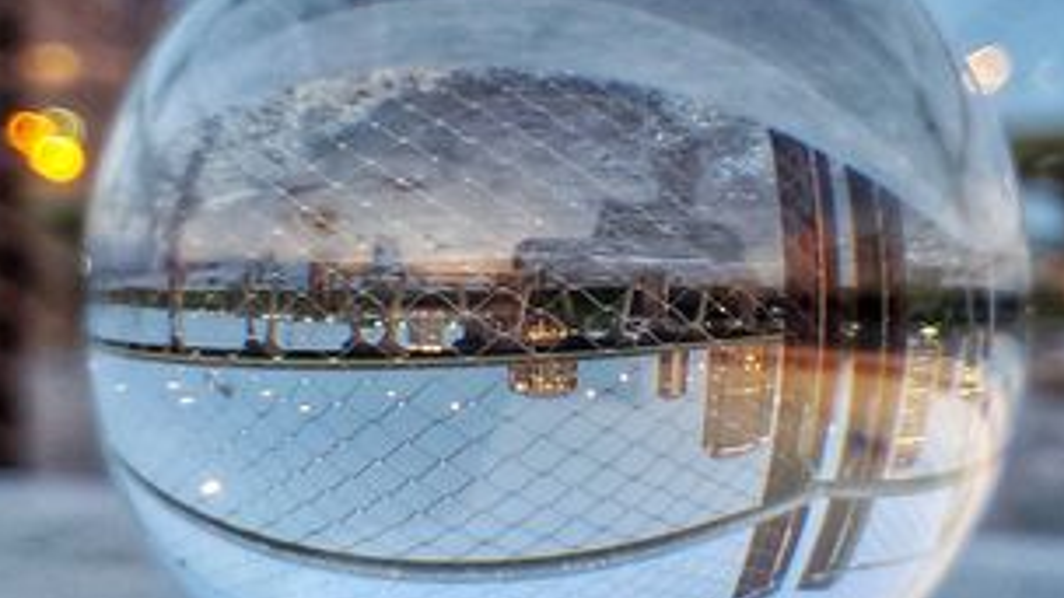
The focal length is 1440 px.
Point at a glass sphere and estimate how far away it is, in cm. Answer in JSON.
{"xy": [558, 302], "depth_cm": 11.7}
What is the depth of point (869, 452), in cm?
12.8
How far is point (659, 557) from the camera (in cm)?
12.3
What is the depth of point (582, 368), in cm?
11.8
